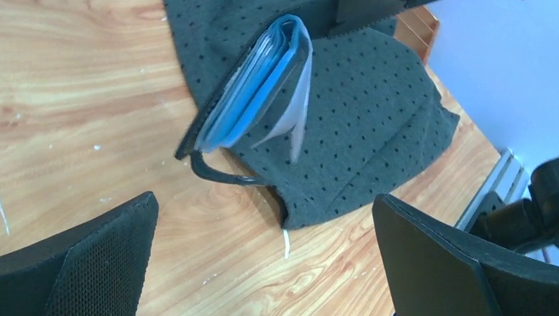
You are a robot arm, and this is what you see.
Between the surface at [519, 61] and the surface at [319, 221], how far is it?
Around 600mm.

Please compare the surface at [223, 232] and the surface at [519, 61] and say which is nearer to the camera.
It looks like the surface at [223, 232] is nearer.

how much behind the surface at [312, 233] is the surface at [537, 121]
Something like 377mm.

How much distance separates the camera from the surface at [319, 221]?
The camera is 320mm from the surface at [319, 221].

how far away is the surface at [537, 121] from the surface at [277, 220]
Straight line: 639mm.

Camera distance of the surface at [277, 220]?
Depth: 312mm.

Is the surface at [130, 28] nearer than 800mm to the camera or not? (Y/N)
Y

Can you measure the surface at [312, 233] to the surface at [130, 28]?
Straight line: 247mm.

